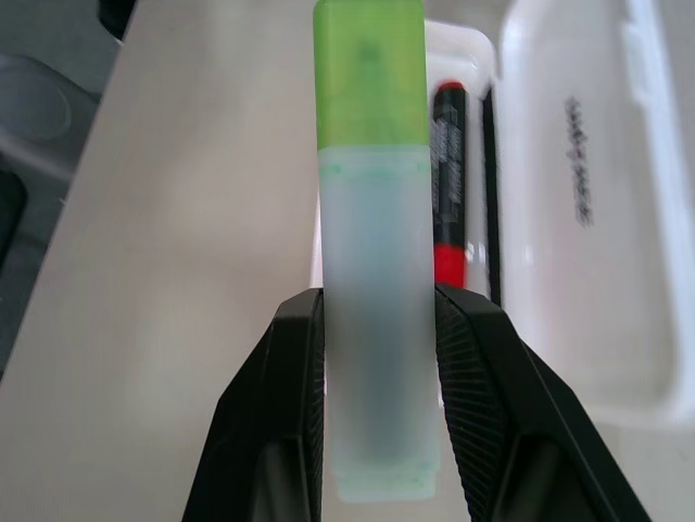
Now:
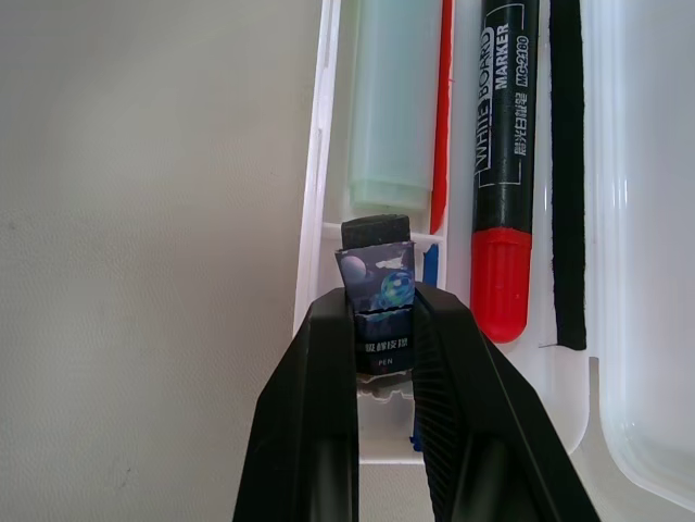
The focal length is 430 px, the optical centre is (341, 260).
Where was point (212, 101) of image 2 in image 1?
[261, 174]
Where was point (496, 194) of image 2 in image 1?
[442, 227]
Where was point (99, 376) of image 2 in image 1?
[188, 342]
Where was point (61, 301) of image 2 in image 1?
[167, 295]
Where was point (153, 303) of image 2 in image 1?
[222, 297]
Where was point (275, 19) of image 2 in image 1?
[300, 124]
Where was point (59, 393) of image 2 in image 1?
[164, 351]
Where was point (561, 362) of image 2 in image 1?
hidden
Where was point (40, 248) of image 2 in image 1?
[157, 262]
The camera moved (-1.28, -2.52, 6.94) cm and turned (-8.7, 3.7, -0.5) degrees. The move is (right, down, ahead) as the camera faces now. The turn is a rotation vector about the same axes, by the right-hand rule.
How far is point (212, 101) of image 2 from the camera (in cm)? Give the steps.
In image 1: (261, 174)
Lens distortion: small
With the camera's turn undone = (261, 174) rotated by (8.7, -3.7, 0.5) degrees = (229, 101)
Disparity in x = 229 - 212 = 17 px
Pixels from centre = 229 - 341 = -112 px
Depth = (focal length * move right - pixels from centre * move ahead) / disparity = (430 * (-1.28) - (-112) * 6.94) / 17 = (-550.4 - (-777.28)) / 17 = 226.88 / 17 = 13.3 cm
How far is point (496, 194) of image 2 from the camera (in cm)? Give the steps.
In image 1: (442, 227)
Lens distortion: small
With the camera's turn undone = (442, 227) rotated by (8.7, -3.7, 0.5) degrees = (416, 162)
Disparity in x = 416 - 496 = -80 px
Pixels from centre = 416 - 341 = 75 px
Depth = (focal length * move right - pixels from centre * move ahead) / disparity = (430 * (-1.28) - 75 * 6.94) / (-80) = (-550.4 - 520.5) / (-80) = -1070.9 / (-80) = 13.4 cm
